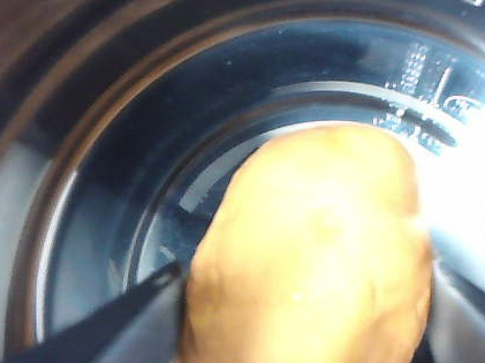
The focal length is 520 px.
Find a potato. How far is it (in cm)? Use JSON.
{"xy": [309, 285], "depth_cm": 10.6}
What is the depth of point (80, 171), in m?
0.17
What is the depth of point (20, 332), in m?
0.15
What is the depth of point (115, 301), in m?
0.10
